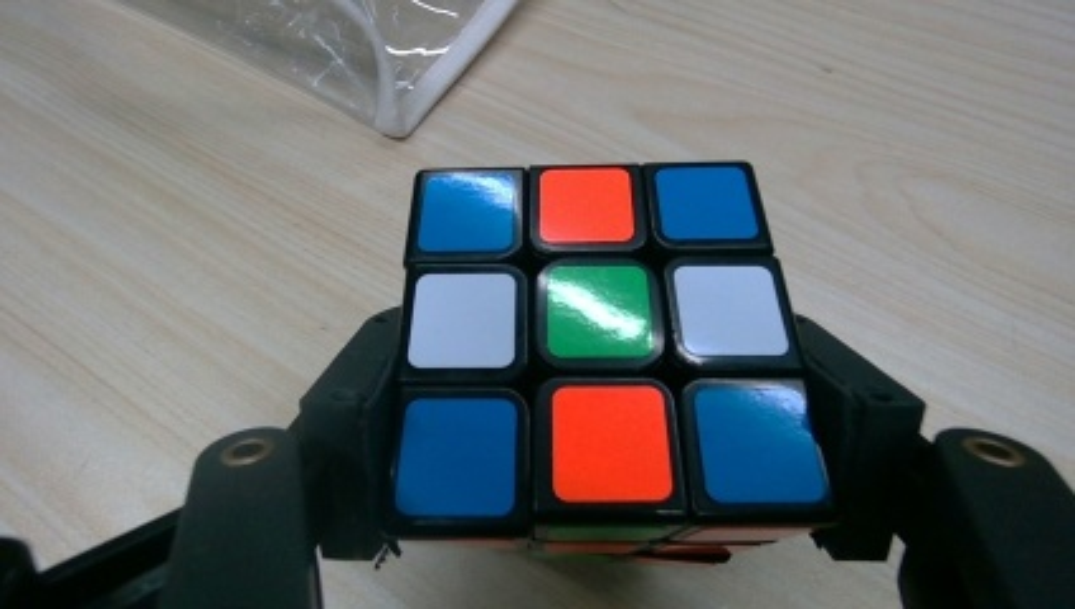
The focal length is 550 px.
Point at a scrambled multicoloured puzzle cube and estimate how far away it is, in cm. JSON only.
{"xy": [602, 422], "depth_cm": 6.4}
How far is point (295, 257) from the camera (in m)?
0.167
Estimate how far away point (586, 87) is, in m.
0.200
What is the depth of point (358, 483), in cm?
6.4
